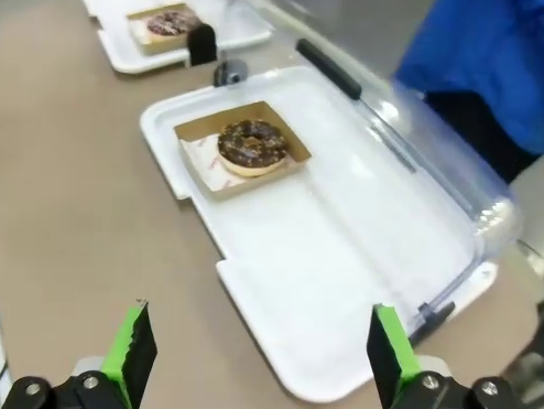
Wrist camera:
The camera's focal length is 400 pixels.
The distance between the lens and the chocolate donut at <252, 144> is 50.7 cm.
The camera is separated from pixel <215, 245> by 45.3 cm.
The camera sees pixel <420, 119> at a depth of 33.6 cm.
